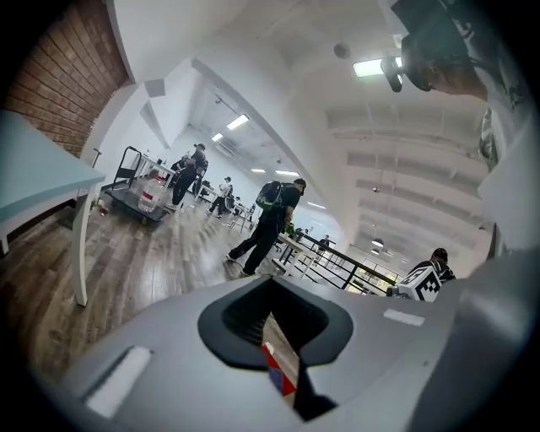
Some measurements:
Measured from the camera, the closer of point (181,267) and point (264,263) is point (181,267).
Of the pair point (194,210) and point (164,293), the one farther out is point (194,210).
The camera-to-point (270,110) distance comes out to 165cm.
